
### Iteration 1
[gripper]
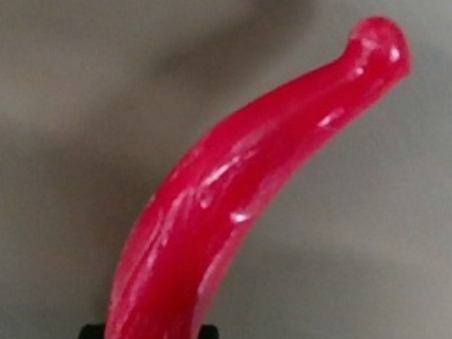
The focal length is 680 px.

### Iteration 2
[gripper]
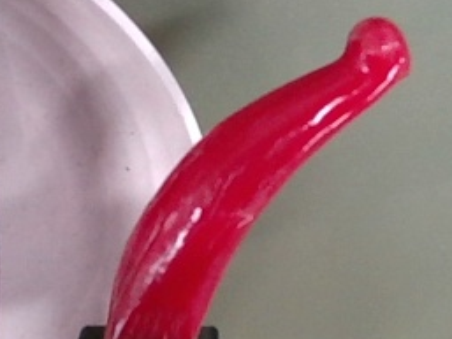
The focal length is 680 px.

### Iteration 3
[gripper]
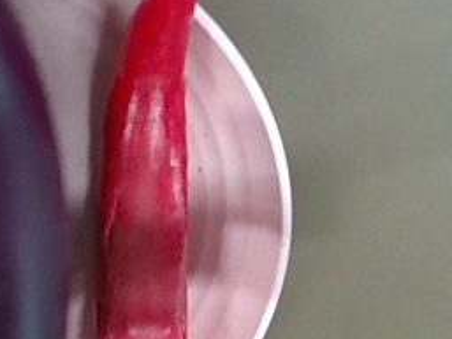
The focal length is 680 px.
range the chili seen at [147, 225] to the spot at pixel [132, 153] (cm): 2.0
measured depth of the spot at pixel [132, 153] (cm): 17.1
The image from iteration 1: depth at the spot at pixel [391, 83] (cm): 12.7
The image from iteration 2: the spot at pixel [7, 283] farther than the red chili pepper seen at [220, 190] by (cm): 7.5
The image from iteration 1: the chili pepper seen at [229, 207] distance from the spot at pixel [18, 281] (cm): 5.7
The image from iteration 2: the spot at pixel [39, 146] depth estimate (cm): 18.8
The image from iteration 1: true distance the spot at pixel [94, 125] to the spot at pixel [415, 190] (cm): 7.3
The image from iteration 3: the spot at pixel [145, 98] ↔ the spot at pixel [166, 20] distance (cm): 2.1
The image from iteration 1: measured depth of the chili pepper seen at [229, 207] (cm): 12.8
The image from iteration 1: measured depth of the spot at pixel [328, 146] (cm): 14.5
